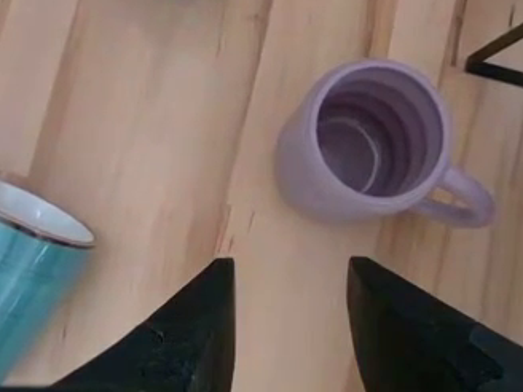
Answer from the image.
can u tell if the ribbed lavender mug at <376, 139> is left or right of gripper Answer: right
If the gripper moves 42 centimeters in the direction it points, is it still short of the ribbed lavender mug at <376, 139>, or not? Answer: no
